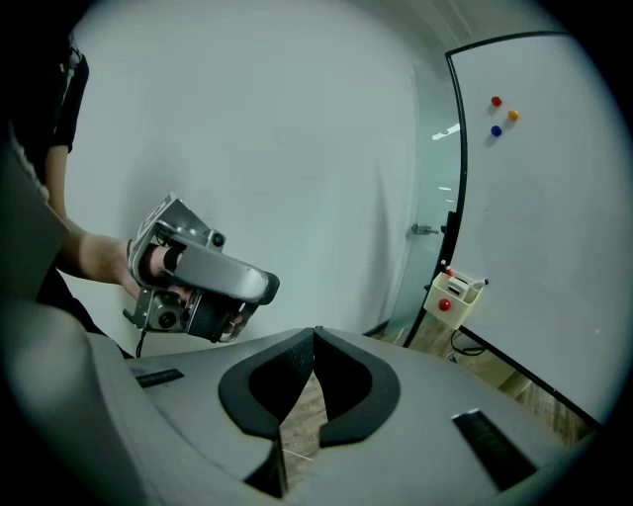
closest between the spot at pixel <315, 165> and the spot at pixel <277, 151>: The spot at pixel <277, 151>
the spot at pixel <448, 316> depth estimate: 283mm
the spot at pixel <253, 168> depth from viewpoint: 500mm
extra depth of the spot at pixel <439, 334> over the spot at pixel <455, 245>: 864mm
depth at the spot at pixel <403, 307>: 1268mm
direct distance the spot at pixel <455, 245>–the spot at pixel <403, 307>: 1164mm
